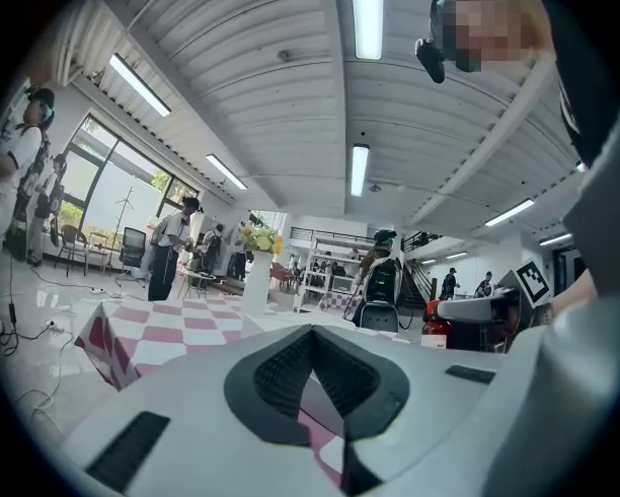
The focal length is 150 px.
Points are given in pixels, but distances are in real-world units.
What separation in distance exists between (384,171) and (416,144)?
2.639ft

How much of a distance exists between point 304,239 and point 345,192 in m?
2.266

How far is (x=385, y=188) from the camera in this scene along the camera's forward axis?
290.1 cm

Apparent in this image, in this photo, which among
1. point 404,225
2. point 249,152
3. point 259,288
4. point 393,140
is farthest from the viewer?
point 404,225

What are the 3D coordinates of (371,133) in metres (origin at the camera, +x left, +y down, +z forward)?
(-0.835, -1.598, 1.725)

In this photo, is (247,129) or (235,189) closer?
(247,129)

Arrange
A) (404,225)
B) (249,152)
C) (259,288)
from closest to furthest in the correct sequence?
(259,288), (249,152), (404,225)

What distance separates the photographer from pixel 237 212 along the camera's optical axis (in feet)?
16.231

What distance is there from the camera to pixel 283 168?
299.0 centimetres

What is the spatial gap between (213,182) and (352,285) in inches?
189.11

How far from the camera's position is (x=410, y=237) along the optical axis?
537.8 cm

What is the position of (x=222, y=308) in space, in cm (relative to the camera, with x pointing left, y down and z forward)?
(32.4, 22.3, 50.6)

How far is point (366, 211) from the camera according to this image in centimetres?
407.4

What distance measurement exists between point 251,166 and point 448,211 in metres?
4.753

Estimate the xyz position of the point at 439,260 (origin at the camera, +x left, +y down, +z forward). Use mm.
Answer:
(-5183, 492, 5023)

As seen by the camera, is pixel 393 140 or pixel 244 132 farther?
pixel 244 132

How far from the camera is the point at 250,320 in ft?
0.908

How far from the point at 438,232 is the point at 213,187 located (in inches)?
266.59

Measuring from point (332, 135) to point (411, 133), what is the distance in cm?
111.7

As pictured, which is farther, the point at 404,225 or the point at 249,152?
the point at 404,225

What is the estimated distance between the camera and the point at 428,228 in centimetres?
365.8

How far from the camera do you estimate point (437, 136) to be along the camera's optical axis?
1.391m

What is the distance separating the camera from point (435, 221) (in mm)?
3578
